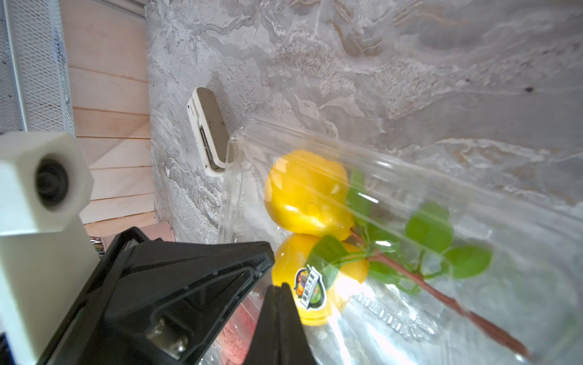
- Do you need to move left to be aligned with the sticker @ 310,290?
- no
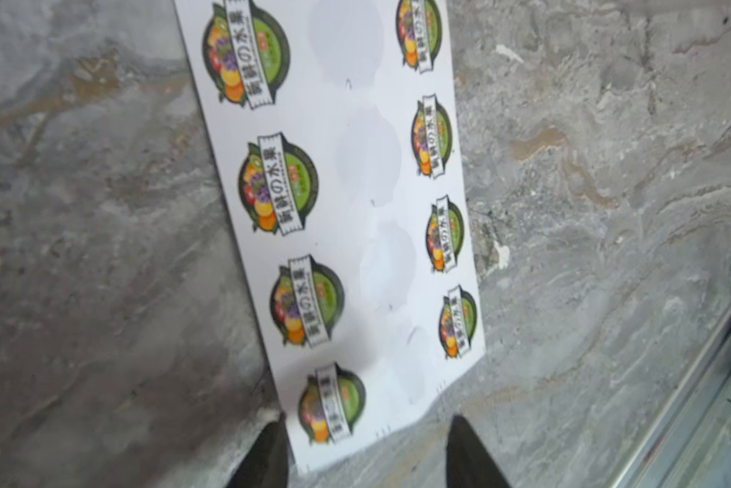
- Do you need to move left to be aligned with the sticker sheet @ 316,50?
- yes
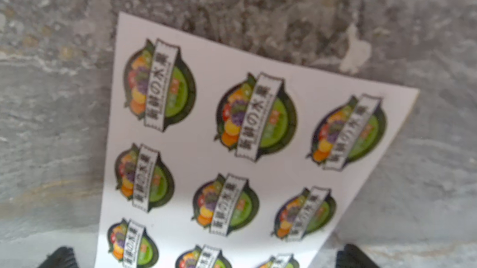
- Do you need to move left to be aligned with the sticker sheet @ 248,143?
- no
